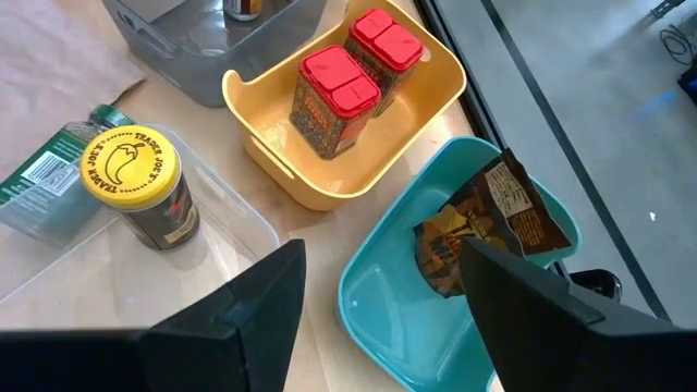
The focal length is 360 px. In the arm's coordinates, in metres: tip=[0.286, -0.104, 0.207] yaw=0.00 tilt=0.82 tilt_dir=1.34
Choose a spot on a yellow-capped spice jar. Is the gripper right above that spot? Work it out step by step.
Yellow-capped spice jar: at (132, 175)
Where the gripper would land: (301, 320)
Gap right in the image ≈ -0.110 m
Gap up in the image ≈ 0.061 m
Image right, in the arm's axes = (cos(yaw), sin(yaw)) = (cos(0.00), sin(0.00)) = (1.000, 0.000)
Image up, in the arm's axes = (-sin(yaw), cos(yaw)) = (0.000, 1.000)
Move = gap right · image right + gap up · image up = -0.110 · (1.000, 0.000) + 0.061 · (0.000, 1.000) = (-0.110, 0.061) m
New position = tip + move = (0.286, -0.104) + (-0.110, 0.061) = (0.176, -0.043) m
Length of the move = √((-0.110)² + 0.061²) = 0.126 m
Lined up (within 0.02 m)? 0.126 ≥ 0.02, so no
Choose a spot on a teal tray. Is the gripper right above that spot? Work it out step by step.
Teal tray: at (412, 328)
Where the gripper would land: (301, 320)
Gap right in the image ≈ 0.098 m
Gap up in the image ≈ -0.004 m
Image right, in the arm's axes = (cos(yaw), sin(yaw)) = (cos(0.00), sin(0.00)) = (1.000, 0.000)
Image up, in the arm's axes = (-sin(yaw), cos(yaw)) = (0.000, 1.000)
Move = gap right · image right + gap up · image up = 0.098 · (1.000, 0.000) + (-0.004) · (0.000, 1.000) = (0.098, -0.004) m
New position = tip + move = (0.286, -0.104) + (0.098, -0.004) = (0.384, -0.108) m
Length of the move = √(0.098² + (-0.004)²) = 0.098 m
Lined up (within 0.02 m)? 0.098 ≥ 0.02, so no
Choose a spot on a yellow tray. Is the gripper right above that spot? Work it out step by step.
Yellow tray: at (393, 134)
Where the gripper would land: (301, 320)
Gap right in the image ≈ 0.088 m
Gap up in the image ≈ 0.192 m
Image right, in the arm's axes = (cos(yaw), sin(yaw)) = (cos(0.00), sin(0.00)) = (1.000, 0.000)
Image up, in the arm's axes = (-sin(yaw), cos(yaw)) = (0.000, 1.000)
Move = gap right · image right + gap up · image up = 0.088 · (1.000, 0.000) + 0.192 · (0.000, 1.000) = (0.088, 0.192) m
New position = tip + move = (0.286, -0.104) + (0.088, 0.192) = (0.374, 0.088) m
Length of the move = √(0.088² + 0.192²) = 0.211 m
Lined up (within 0.02 m)? 0.211 ≥ 0.02, so no
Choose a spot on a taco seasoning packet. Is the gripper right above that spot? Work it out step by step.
Taco seasoning packet: at (494, 211)
Where the gripper would land: (301, 320)
Gap right in the image ≈ 0.111 m
Gap up in the image ≈ 0.060 m
Image right, in the arm's axes = (cos(yaw), sin(yaw)) = (cos(0.00), sin(0.00)) = (1.000, 0.000)
Image up, in the arm's axes = (-sin(yaw), cos(yaw)) = (0.000, 1.000)
Move = gap right · image right + gap up · image up = 0.111 · (1.000, 0.000) + 0.060 · (0.000, 1.000) = (0.111, 0.060) m
New position = tip + move = (0.286, -0.104) + (0.111, 0.060) = (0.397, -0.044) m
Length of the move = √(0.111² + 0.060²) = 0.126 m
Lined up (within 0.02 m)? 0.126 ≥ 0.02, so no
